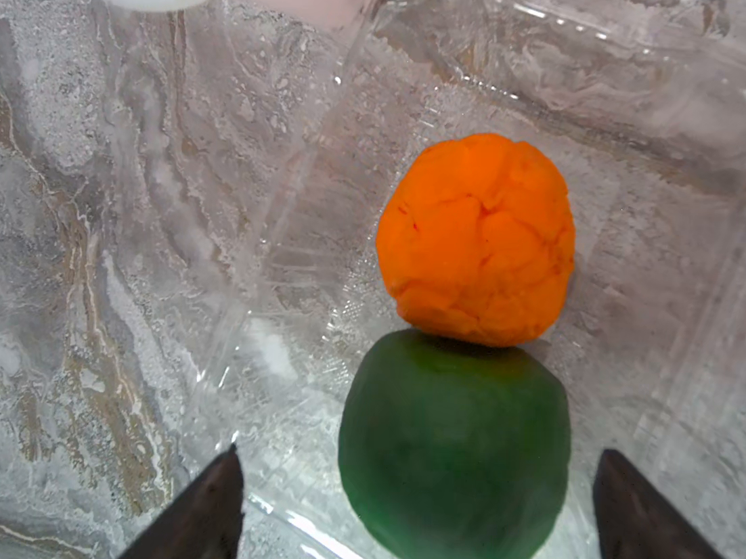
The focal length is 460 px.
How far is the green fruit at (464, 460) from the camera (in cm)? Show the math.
Actual span ≈ 6.2 cm
Endpoints: (339, 437), (566, 479)
Span in the image = √((566 − 339)² + (479 − 437)²) = 231 px
Depth = focal length × actual span / span in the image = 460 × 6.2 / 231 = 12.3 cm
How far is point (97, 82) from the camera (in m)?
0.237
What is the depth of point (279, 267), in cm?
20.5
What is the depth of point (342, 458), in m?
0.127
